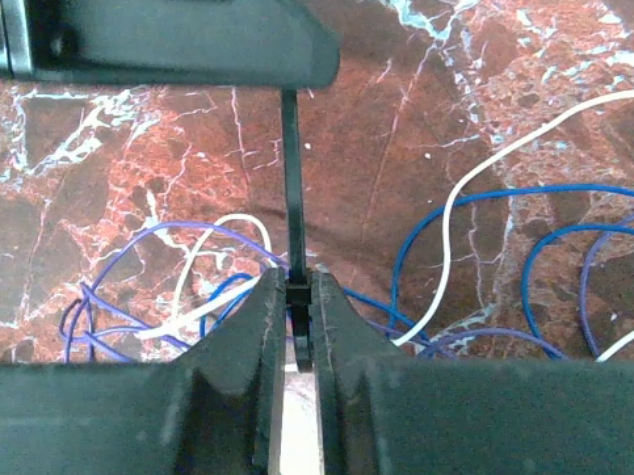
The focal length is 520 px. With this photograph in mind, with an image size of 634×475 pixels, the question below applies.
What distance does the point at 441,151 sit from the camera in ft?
0.638

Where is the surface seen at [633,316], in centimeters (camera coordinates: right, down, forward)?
(10.2, 2.6, 16.9)

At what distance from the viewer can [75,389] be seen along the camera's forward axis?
0.115ft

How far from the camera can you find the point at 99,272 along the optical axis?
23.4 centimetres

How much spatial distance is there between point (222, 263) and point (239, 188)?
0.106 feet

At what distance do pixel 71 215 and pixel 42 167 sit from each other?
33 millimetres

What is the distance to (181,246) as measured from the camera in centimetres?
22.2

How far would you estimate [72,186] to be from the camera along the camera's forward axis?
245 mm

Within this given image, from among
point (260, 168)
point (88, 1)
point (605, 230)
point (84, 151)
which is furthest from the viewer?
point (84, 151)

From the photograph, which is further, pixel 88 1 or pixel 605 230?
pixel 605 230

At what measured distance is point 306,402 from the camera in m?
0.197

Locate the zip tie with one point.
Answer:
[292, 176]

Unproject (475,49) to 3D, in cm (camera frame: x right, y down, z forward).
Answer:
(6.1, -7.2, 19.6)

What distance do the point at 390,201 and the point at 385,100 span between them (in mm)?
41

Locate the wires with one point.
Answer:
(527, 273)

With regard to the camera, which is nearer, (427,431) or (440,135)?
(427,431)

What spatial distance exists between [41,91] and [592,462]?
0.956 ft

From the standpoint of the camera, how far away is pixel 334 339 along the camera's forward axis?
95 mm

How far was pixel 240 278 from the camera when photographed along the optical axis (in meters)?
0.212
